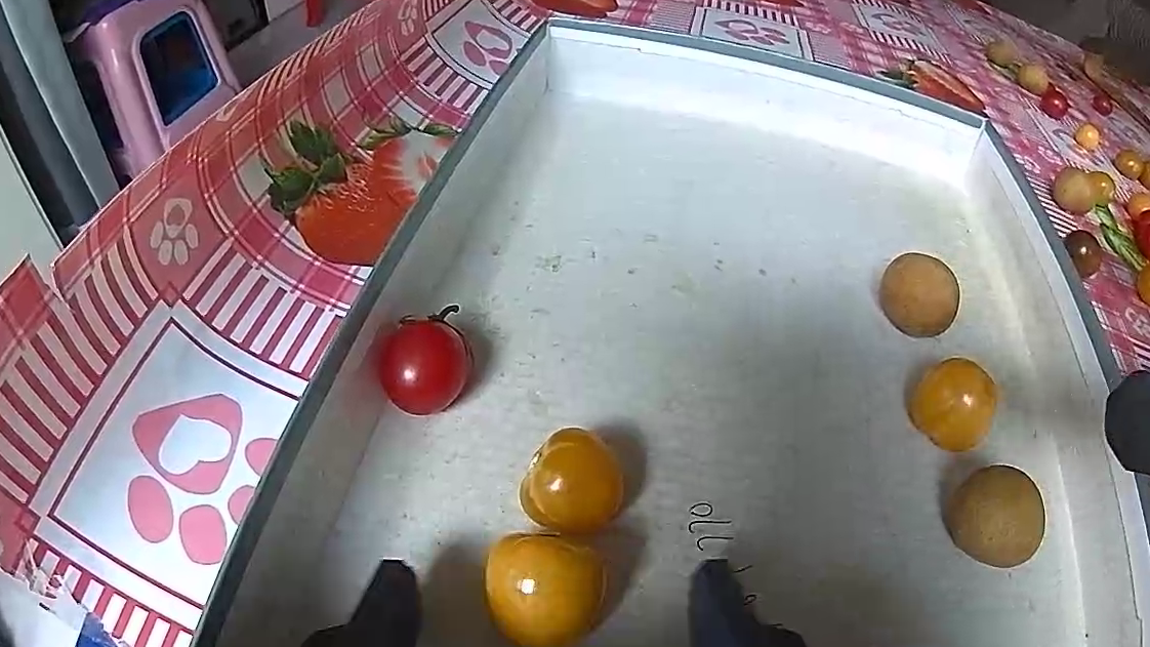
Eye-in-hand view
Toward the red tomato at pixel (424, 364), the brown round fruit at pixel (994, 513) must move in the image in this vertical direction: up.
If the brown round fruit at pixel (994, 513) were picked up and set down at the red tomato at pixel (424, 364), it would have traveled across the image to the left.
